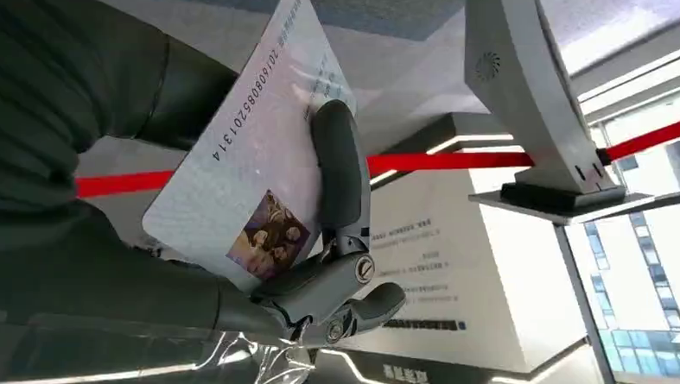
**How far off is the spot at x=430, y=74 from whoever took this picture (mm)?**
2360 mm

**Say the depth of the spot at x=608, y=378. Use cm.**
309.8 cm

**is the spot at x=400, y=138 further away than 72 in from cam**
yep

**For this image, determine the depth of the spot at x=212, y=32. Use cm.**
154.5 cm

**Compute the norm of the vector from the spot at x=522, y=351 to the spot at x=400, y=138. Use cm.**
199.3 cm

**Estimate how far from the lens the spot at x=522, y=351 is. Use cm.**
270.5 cm

